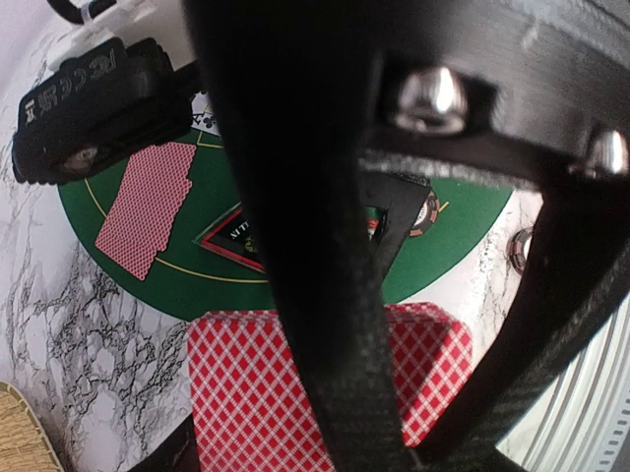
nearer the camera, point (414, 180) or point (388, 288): point (414, 180)
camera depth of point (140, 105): 70 mm
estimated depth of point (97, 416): 225 mm
